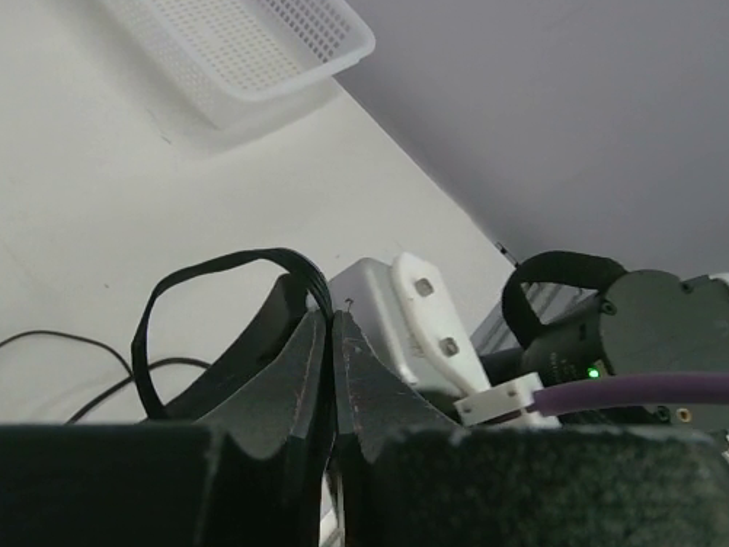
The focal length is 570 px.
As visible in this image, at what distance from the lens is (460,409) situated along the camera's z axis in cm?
16.1

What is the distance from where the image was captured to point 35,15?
64.6cm

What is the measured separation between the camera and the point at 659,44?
0.639 metres

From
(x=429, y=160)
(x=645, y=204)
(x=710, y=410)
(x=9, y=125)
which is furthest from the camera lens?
(x=429, y=160)

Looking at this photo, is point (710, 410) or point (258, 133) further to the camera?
point (258, 133)

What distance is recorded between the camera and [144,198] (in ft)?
1.984

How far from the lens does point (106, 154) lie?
1.991ft

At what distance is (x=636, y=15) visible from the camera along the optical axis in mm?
637

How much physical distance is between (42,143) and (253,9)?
390 mm

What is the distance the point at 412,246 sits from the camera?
75.5 cm

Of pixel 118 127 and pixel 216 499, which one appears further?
pixel 118 127

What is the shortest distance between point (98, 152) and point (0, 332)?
0.223 meters

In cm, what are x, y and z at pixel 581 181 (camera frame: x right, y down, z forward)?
(28.5, -12.2, 77.4)

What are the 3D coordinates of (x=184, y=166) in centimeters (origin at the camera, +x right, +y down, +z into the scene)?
(-21.2, -12.3, 64.6)

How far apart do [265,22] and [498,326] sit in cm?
54.4

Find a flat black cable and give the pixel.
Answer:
(211, 264)

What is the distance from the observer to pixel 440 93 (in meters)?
0.827

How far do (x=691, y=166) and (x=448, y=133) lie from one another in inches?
12.63
